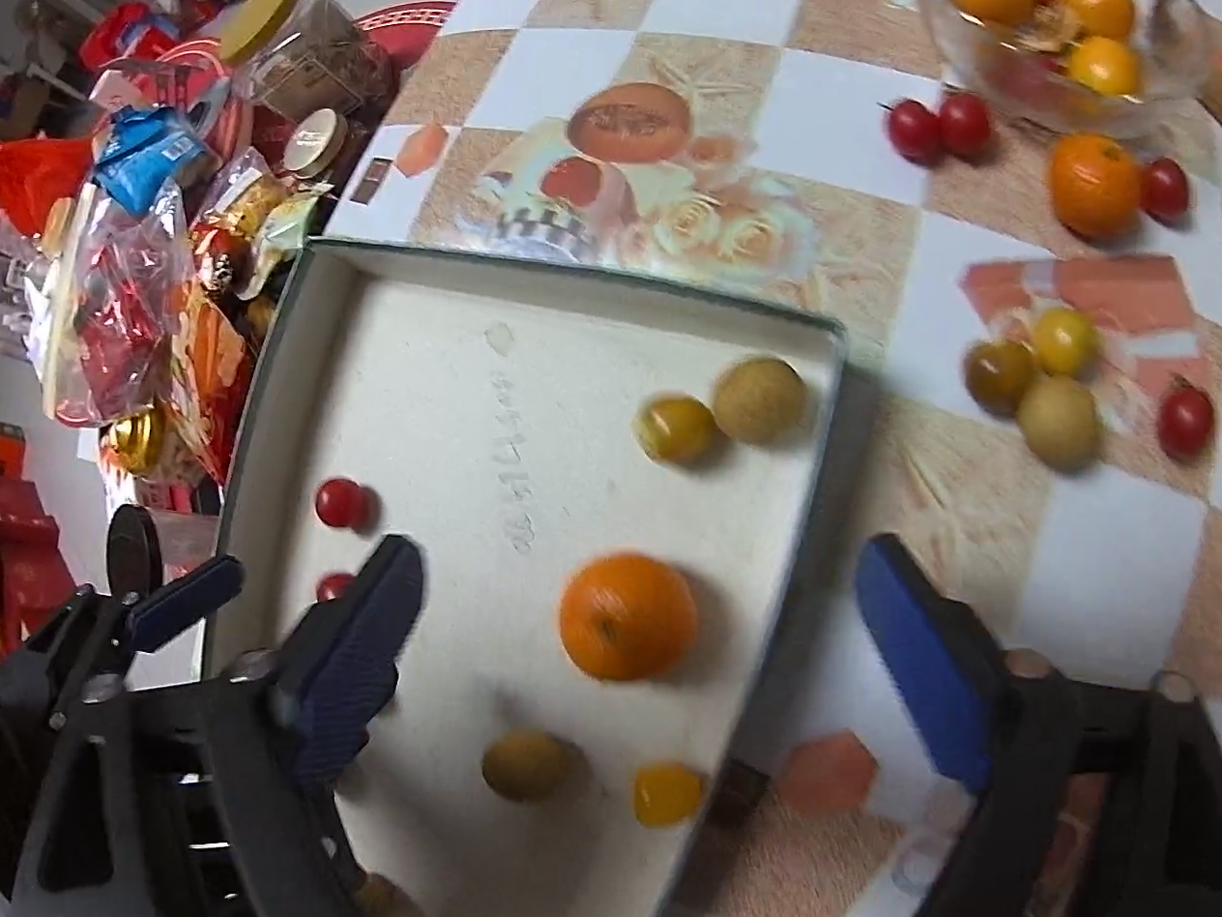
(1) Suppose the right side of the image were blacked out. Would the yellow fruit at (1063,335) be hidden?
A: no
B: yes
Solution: B
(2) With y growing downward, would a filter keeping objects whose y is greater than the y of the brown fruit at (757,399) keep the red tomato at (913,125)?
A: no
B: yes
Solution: A
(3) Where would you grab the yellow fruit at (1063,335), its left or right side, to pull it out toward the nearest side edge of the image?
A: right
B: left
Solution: A
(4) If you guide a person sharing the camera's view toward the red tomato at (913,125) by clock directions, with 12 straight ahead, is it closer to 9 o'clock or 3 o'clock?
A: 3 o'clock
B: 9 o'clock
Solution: A
